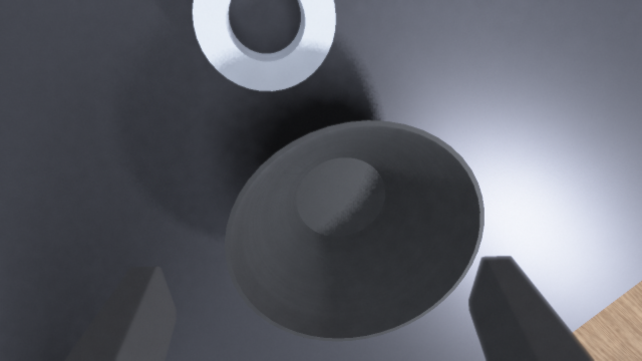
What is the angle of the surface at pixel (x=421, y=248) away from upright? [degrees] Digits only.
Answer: 38
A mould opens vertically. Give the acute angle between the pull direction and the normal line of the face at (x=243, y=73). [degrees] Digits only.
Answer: 0
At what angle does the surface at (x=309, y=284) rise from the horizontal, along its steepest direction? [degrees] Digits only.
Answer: 52
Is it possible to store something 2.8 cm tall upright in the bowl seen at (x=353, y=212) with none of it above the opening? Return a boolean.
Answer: True
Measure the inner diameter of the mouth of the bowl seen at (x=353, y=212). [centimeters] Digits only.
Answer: 11.4
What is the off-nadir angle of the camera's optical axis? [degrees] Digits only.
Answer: 28
